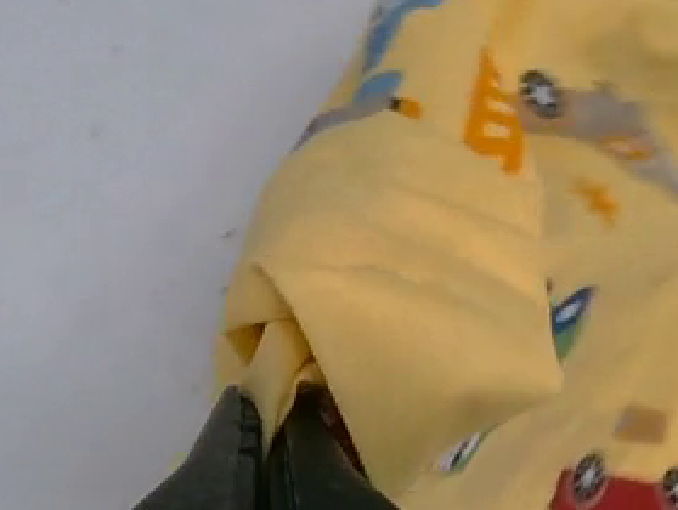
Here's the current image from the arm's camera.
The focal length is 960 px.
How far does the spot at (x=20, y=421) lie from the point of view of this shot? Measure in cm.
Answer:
40.7 centimetres
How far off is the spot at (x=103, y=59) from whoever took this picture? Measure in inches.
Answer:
18.6 inches
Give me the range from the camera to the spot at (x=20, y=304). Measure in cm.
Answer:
42.7 centimetres
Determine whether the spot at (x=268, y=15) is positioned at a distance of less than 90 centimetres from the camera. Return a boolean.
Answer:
true
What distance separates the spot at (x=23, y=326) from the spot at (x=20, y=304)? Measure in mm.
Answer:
11 millimetres
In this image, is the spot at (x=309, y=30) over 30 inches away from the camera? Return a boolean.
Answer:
false
